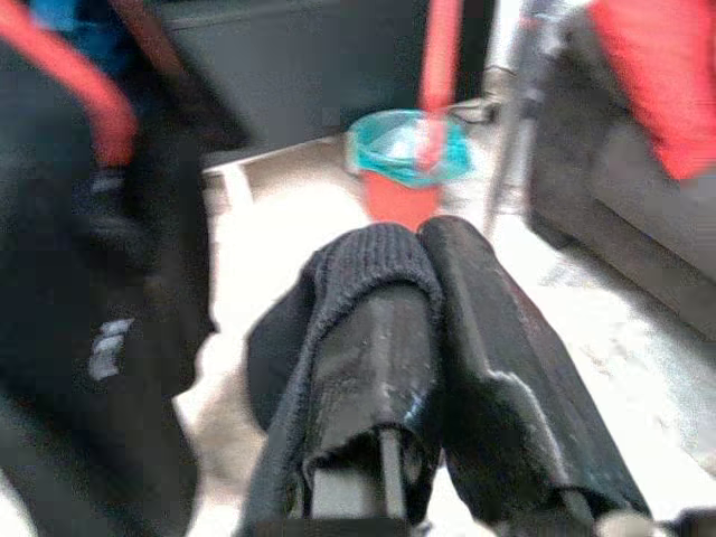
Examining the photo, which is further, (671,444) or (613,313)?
(613,313)

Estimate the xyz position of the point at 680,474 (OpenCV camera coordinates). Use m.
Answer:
(0.543, 0.356, 0.760)

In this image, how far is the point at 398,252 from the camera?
0.070 meters

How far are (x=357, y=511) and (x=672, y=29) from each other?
3.126 ft

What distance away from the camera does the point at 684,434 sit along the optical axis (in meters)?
0.808

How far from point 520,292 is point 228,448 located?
83.0 centimetres

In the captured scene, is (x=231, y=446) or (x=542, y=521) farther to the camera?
(x=231, y=446)

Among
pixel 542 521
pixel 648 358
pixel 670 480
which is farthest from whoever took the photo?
pixel 648 358

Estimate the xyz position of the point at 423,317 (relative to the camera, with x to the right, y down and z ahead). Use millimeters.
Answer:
(9, 7, 61)

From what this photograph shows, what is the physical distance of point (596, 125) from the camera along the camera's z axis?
88.3 centimetres

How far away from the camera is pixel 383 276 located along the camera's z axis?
0.064 metres

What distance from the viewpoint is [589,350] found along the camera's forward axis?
3.062 ft

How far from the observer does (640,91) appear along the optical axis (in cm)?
77.5

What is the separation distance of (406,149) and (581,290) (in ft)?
1.736

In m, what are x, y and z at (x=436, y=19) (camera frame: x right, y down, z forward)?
(0.126, -0.393, 0.725)

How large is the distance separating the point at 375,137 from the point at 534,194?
40.9cm

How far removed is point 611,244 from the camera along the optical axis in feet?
3.090

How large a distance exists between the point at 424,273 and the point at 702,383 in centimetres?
107.4

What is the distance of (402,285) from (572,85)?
1009 mm

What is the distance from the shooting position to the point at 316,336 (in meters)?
0.063

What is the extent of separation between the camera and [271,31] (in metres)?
0.913

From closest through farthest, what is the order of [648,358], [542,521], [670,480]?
[542,521]
[670,480]
[648,358]

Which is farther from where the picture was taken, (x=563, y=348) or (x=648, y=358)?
(x=648, y=358)
